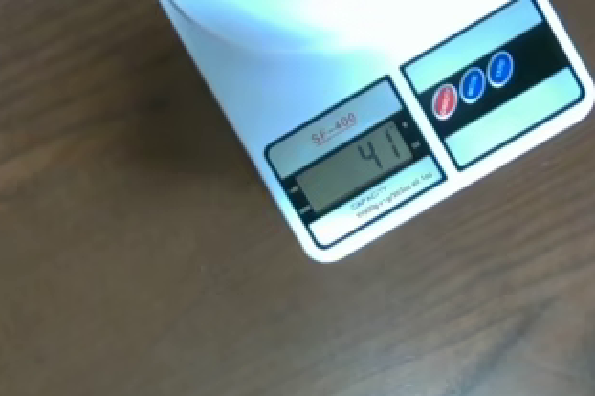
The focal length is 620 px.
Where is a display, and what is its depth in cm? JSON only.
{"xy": [374, 155], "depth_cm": 28.5}
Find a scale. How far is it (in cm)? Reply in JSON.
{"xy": [387, 60], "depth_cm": 28.2}
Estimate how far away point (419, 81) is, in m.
0.282
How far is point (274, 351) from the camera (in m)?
0.303
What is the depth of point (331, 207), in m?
0.287
